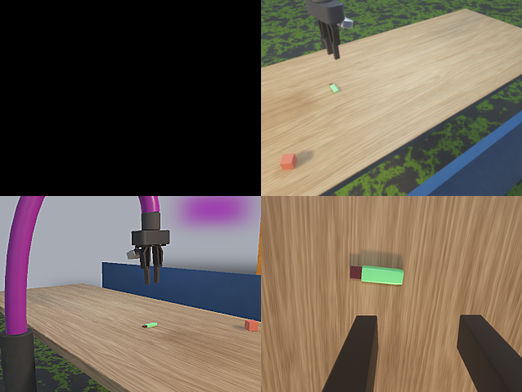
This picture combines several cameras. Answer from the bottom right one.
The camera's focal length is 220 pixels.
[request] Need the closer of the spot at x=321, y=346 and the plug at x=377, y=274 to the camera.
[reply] the plug at x=377, y=274
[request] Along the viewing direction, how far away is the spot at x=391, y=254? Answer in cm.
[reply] around 22.2cm
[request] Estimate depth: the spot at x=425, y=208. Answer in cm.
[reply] around 20.7cm
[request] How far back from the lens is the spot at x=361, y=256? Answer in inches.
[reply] around 8.7in
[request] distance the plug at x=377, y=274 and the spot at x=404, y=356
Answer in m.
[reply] around 0.111m
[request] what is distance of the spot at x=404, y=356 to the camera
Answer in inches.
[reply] around 10.5in
